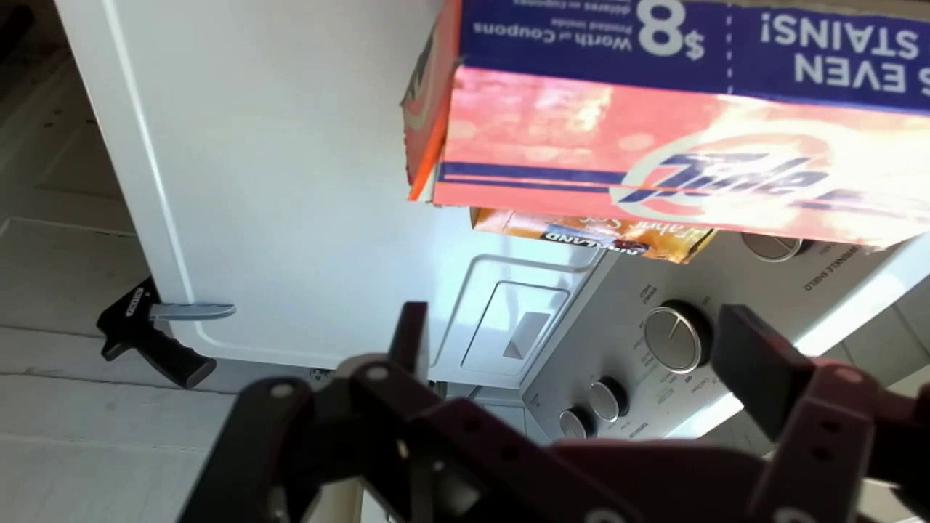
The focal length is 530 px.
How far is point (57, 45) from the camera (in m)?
1.404
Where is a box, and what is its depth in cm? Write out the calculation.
Pixel: (654, 240)
Edges: (471, 217), (704, 247)
Apparent size = sqrt((704 - 471)**2 + (247 - 217)**2) = 235 px
True size ~ 17.6 cm
Depth = focal length * true size / apparent size = 530 * 17.6 / 235 = 39.7 cm
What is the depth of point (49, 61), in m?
1.369
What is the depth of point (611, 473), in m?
0.088
